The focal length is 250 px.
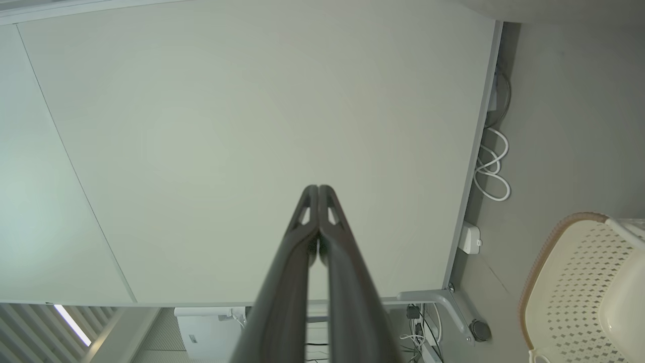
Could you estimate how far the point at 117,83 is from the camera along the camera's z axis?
1.948 feet

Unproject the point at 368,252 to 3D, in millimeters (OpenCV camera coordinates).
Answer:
(163, 247, 833)

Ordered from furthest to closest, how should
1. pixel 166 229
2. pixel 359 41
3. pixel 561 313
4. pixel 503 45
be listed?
pixel 166 229 > pixel 503 45 > pixel 359 41 > pixel 561 313

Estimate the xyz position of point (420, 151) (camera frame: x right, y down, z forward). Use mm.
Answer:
(279, -78, 685)

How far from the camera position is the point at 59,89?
23.41 inches

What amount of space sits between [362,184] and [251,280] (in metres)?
0.528

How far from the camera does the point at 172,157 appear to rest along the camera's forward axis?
2.220ft

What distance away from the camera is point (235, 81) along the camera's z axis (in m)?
0.600

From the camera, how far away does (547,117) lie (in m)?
0.524

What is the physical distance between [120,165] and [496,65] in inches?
42.79

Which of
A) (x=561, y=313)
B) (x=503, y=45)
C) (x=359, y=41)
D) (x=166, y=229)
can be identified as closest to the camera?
(x=561, y=313)

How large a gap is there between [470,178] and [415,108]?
280mm

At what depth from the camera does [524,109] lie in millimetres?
590

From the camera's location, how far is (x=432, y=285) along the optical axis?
909mm

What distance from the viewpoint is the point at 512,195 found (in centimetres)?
64.5

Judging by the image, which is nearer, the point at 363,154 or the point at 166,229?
the point at 363,154

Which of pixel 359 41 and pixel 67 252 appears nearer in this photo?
pixel 359 41

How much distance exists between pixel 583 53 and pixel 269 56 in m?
0.638

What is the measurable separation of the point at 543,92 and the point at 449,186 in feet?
1.042

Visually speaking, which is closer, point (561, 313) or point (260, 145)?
point (561, 313)

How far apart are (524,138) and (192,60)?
830 mm

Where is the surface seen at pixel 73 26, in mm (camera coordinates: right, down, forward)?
(-579, -359, 538)

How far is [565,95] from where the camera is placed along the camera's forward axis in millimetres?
479
